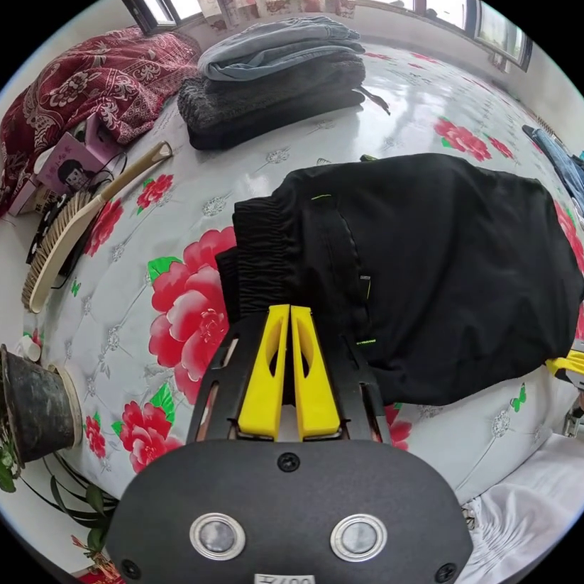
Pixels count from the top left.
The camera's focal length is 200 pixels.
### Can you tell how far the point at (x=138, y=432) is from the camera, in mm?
177 millimetres

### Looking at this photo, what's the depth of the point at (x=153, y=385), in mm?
192 millimetres

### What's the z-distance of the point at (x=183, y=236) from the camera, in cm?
23.8 centimetres

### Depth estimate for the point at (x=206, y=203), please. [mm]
249 millimetres

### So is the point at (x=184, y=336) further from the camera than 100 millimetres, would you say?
yes

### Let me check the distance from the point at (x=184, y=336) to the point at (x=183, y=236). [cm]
13.1 centimetres

